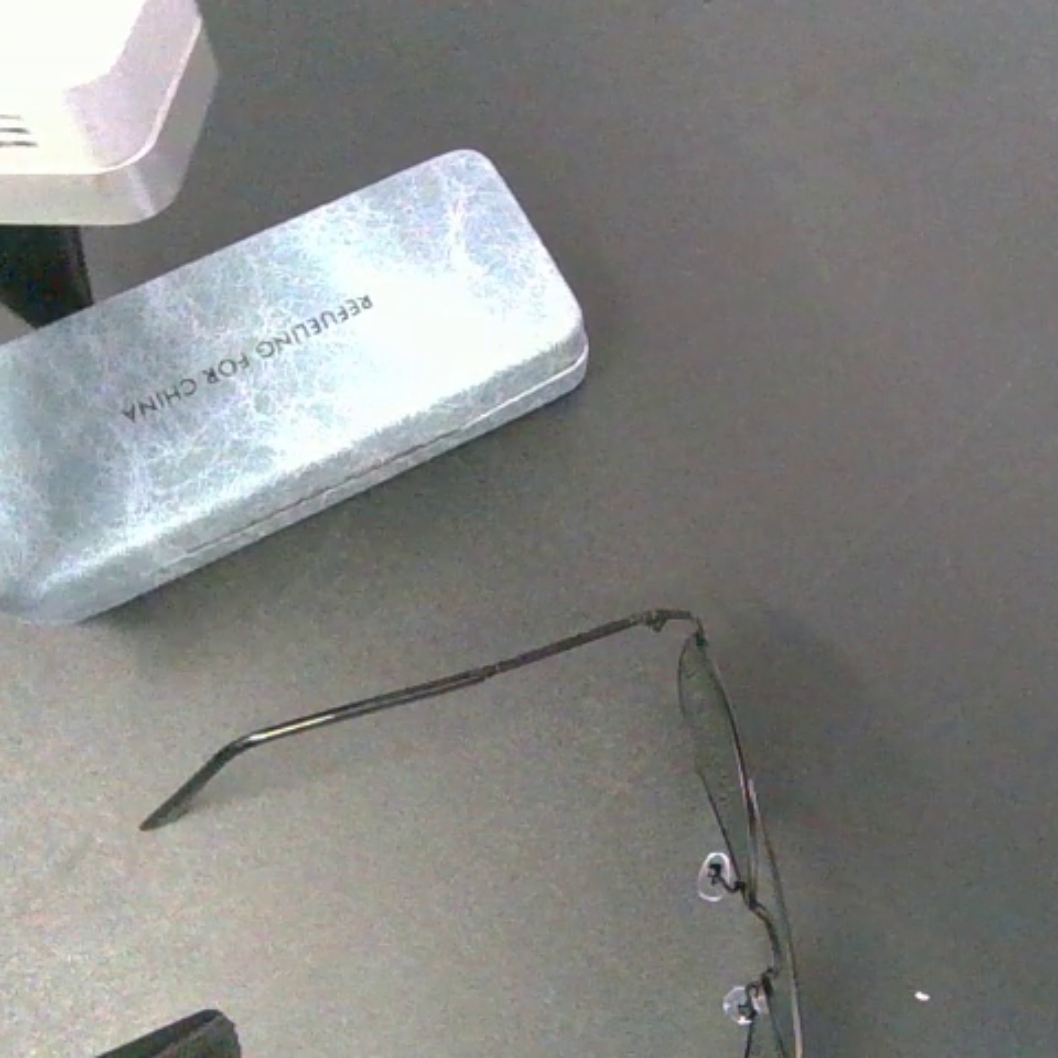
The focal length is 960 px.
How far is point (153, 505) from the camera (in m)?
0.23
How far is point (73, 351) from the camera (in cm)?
23.4
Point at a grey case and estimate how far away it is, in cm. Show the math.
Pixel: (250, 386)
Endpoints: (194, 263), (306, 515)
Size in pixels = √((306 − 194)² + (515 − 263)²) = 276 px
Real size ≈ 7.1 cm
Depth = focal length × real size ÷ size in pixels = 960 × 7.1 ÷ 276 = 24.7 cm
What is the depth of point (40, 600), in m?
0.22
